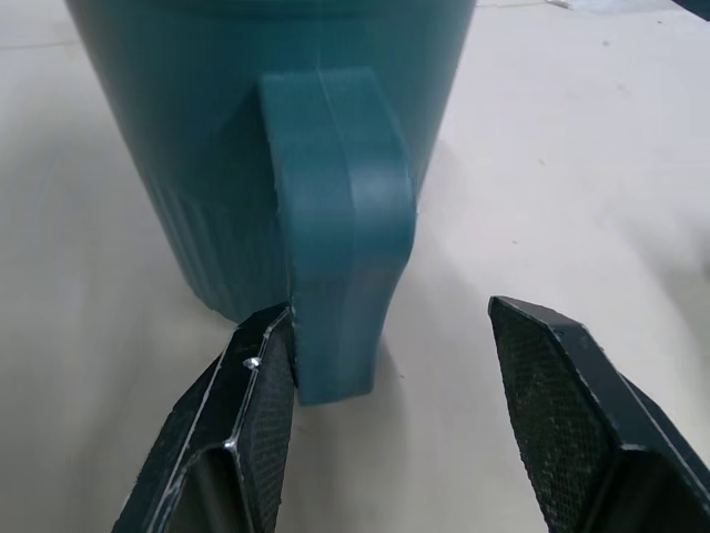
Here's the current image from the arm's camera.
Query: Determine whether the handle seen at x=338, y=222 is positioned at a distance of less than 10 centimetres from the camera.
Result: yes
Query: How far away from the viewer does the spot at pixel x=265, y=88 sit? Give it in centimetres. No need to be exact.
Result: 7
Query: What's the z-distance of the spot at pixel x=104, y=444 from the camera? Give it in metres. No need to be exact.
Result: 0.10
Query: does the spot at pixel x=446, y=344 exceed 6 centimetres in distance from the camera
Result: yes
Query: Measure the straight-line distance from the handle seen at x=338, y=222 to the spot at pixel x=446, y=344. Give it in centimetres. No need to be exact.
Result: 7
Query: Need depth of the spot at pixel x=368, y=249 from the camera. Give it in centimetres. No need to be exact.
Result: 6
